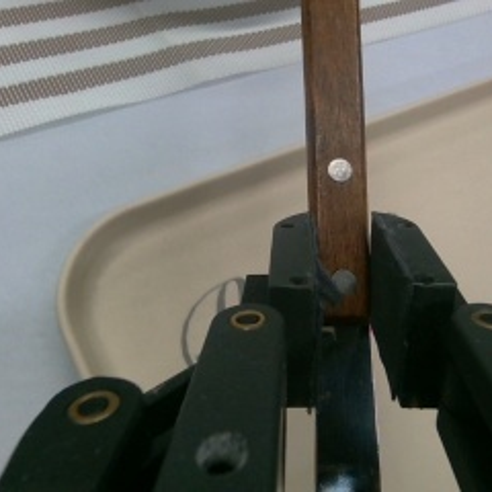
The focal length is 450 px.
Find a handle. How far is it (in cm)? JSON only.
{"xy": [337, 154], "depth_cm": 10.3}
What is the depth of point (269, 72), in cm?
21.7
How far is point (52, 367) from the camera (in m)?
0.138
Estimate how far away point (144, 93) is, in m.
0.194
